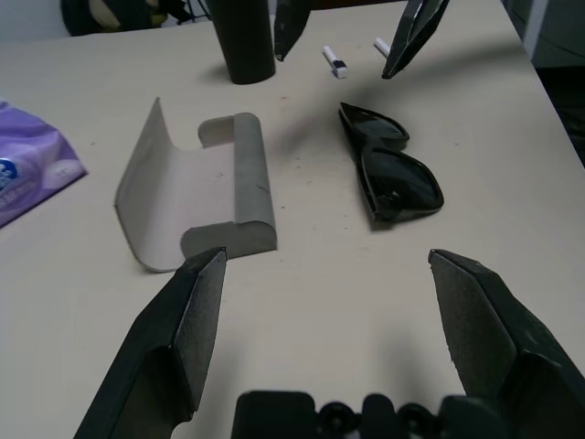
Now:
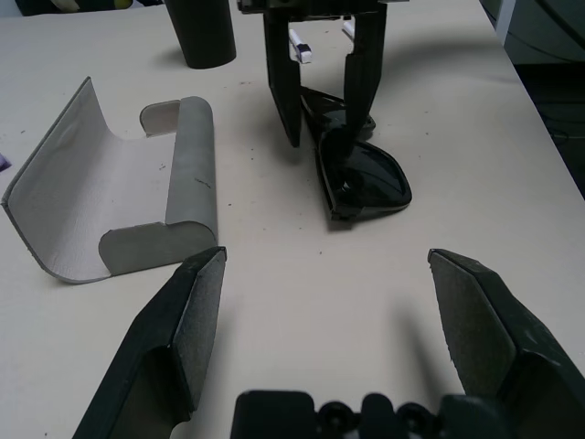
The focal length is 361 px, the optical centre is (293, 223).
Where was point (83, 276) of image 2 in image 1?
[165, 266]
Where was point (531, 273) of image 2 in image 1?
[550, 265]
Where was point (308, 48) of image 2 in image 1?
[343, 65]
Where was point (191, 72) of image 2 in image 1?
[235, 88]
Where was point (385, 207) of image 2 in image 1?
[420, 209]
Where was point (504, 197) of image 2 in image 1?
[527, 201]
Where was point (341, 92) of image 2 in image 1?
[376, 106]
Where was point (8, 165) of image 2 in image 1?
[86, 173]
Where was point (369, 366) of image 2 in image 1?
[411, 338]
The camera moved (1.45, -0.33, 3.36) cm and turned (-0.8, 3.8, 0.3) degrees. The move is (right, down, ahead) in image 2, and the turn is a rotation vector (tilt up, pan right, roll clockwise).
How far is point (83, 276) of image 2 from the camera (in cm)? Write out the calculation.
Same point in image 1: (165, 266)
Lens distortion: small
Without the rotation = (165, 266) rotated by (0.8, -3.8, -0.3) degrees = (138, 263)
Parallax in x = 138 − 83 = 55 px
Pixels from centre = 138 − 293 = -155 px
Depth = (focal length × move right − pixels from centre × move ahead) ÷ parallax = (361 × 1.45 − (-155) × 3.36) ÷ 55 = (523.45 − (-520.8)) ÷ 55 = 1044.25 ÷ 55 = 19.0 cm
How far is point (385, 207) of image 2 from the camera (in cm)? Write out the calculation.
Same point in image 1: (420, 209)
Lens distortion: small
Without the rotation = (420, 209) rotated by (0.8, -3.8, -0.3) degrees = (394, 204)
Parallax in x = 394 − 385 = 9 px, too small to triangulate
Depth by eye ≈ 19.1 cm
